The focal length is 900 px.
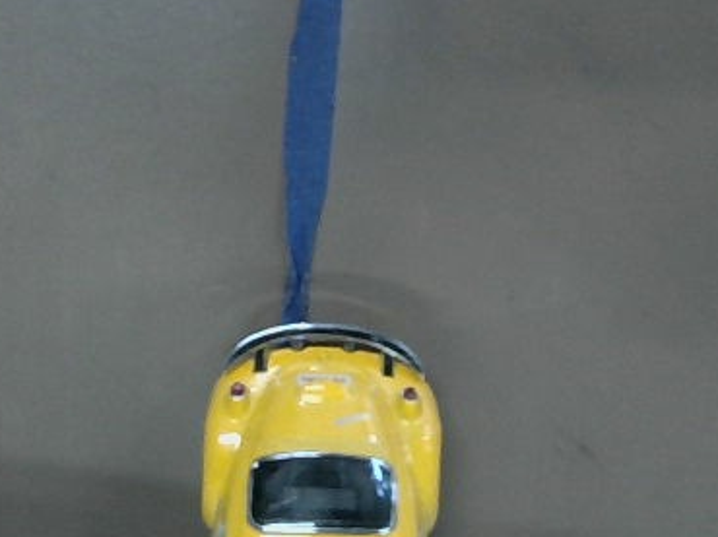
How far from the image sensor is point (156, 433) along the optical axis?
196 millimetres

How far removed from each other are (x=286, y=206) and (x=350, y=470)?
2.32 inches

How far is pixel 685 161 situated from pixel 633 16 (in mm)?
32

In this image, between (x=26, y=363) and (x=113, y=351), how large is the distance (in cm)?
1.9

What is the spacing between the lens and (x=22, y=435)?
194mm

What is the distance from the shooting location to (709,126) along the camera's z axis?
195 mm

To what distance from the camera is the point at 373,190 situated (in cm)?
19.3

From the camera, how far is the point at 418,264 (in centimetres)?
19.5

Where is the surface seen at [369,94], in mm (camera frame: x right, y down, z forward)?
(2, -36, 191)

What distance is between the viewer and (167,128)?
190mm

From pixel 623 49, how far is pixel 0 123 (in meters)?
0.131

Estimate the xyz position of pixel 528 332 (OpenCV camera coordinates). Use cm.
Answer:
(3.7, 1.4, 19.8)

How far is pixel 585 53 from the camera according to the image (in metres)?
0.192

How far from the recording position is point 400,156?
0.632ft

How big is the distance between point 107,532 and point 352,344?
71 millimetres

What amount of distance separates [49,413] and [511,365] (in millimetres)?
102

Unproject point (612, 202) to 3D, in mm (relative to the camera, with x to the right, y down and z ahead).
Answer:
(54, -14, 196)

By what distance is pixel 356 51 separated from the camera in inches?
7.49
